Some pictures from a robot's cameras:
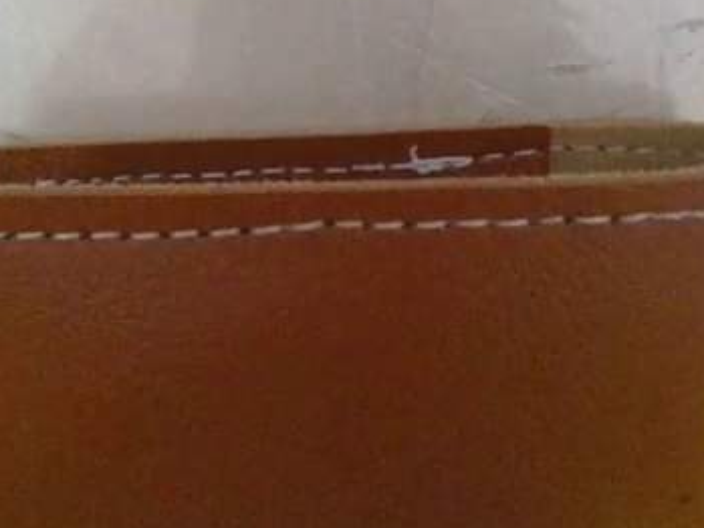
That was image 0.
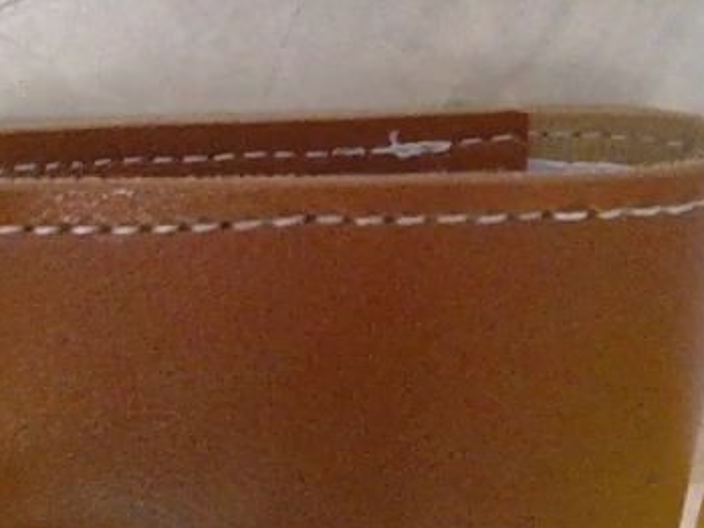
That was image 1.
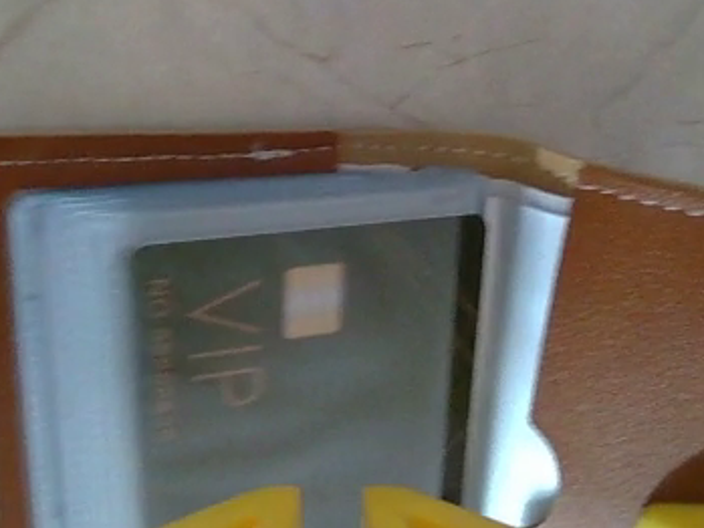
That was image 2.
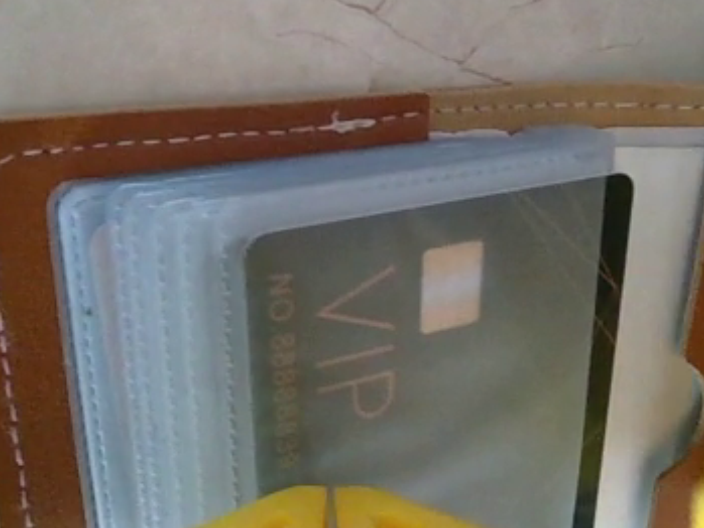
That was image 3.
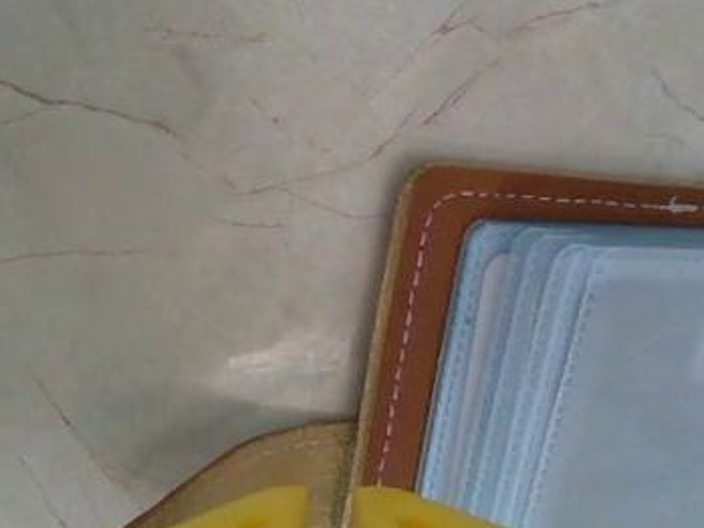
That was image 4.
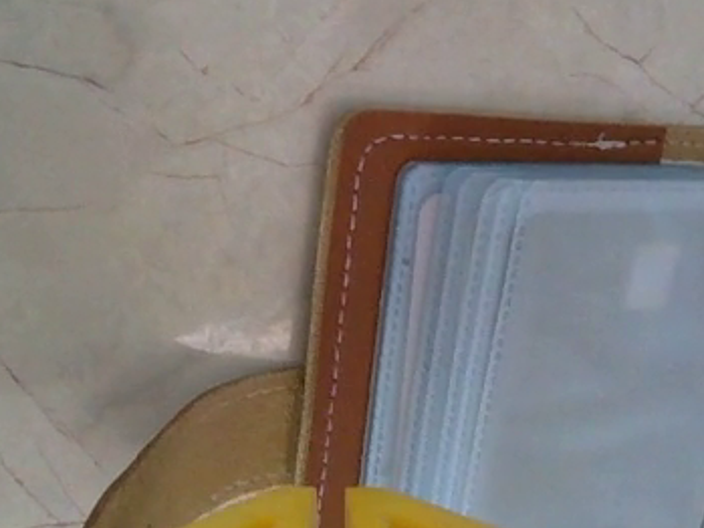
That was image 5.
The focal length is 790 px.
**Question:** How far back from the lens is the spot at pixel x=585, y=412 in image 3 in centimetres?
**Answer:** It's roughly 11.7 centimeters from the lens.

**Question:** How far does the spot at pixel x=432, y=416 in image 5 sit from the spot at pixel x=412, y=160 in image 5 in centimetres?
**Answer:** They're about 4.1 centimeters apart.

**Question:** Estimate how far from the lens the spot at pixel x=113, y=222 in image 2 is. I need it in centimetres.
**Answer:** Depth: 10.4 centimeters.

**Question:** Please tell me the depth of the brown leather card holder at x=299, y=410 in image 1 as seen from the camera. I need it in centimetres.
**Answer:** Around 6.5 centimeters.

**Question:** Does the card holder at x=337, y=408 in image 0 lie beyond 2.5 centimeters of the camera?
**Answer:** Yes

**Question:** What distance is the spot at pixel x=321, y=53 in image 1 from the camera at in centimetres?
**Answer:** 7.5 centimeters or so.

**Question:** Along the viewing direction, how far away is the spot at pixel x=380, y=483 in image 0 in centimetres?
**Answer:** 6.3 centimeters.

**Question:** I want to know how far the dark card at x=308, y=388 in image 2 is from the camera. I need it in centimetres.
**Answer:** 12.1 centimeters from the camera.

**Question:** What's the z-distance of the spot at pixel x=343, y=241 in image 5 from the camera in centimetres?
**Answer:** Maybe 11.6 centimeters.

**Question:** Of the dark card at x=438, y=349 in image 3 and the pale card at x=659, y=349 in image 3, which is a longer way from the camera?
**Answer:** The pale card lies farther out.

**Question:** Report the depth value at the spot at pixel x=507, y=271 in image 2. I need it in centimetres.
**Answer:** Its depth is about 12.8 centimeters.

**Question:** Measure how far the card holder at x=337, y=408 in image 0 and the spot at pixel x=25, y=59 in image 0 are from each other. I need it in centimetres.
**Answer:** Best guess: 4.3 centimeters.

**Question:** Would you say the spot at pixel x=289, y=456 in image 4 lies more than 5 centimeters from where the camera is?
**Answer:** Yes

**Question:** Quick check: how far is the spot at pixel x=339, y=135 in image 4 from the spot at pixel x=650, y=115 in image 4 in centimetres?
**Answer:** Around 4.9 centimeters.

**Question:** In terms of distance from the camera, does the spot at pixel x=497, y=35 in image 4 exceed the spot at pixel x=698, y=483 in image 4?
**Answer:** No

